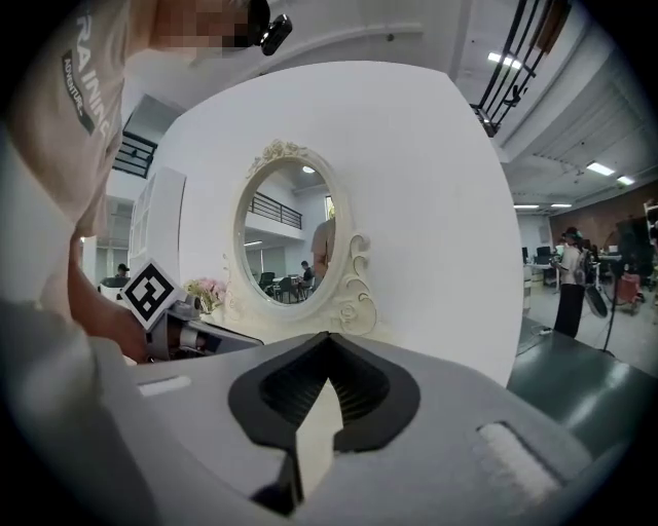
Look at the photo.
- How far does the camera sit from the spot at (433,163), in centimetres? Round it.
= 42
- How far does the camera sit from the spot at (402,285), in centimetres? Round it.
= 44
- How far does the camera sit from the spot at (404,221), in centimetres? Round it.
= 44
